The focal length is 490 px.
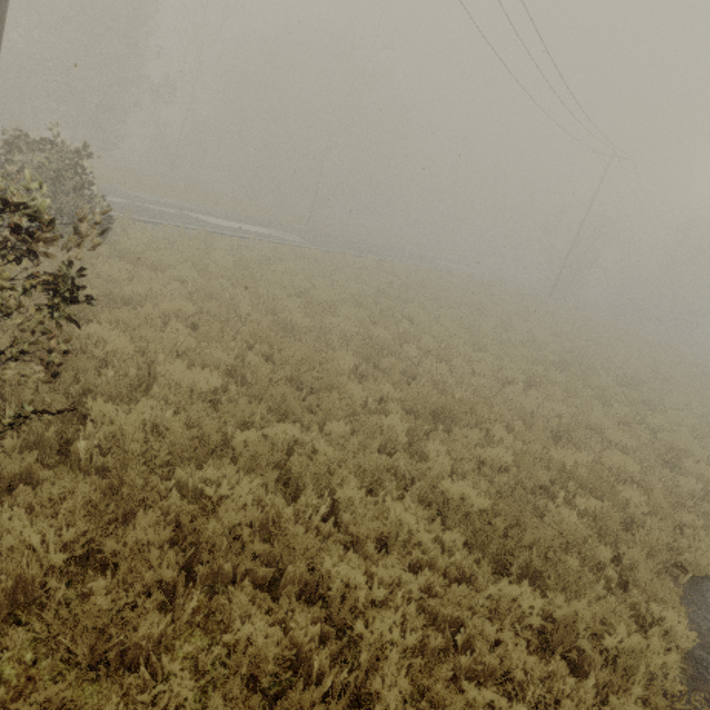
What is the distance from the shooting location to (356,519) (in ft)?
19.1

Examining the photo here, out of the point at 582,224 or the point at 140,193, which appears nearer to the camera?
the point at 140,193

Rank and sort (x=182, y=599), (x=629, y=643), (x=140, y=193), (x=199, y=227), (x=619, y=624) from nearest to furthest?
(x=182, y=599) → (x=629, y=643) → (x=619, y=624) → (x=199, y=227) → (x=140, y=193)

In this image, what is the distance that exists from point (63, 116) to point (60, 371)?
106ft

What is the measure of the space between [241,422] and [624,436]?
8.61 meters

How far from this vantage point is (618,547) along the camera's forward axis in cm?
739

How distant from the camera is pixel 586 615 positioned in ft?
17.2

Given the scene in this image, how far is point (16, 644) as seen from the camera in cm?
351

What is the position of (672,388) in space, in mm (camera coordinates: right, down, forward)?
(11797, 1195, 19329)

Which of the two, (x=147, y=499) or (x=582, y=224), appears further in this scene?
(x=582, y=224)

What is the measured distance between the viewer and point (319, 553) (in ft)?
15.8

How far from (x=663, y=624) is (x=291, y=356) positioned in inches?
259

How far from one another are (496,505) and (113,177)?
95.6 feet

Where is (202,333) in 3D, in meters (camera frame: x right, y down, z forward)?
(-2.98, -0.44, 9.38)

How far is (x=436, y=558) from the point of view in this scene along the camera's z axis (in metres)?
5.64

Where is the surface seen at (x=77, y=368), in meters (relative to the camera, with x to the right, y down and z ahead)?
(-3.78, 0.18, 6.50)

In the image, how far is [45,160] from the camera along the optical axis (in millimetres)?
10856

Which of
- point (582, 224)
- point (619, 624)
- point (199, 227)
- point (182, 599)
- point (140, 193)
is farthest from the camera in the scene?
point (582, 224)

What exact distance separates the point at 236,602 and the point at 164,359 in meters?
4.54

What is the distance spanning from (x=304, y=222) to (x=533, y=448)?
105ft

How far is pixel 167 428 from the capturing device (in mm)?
6220

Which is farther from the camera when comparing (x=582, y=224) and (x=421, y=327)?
(x=582, y=224)
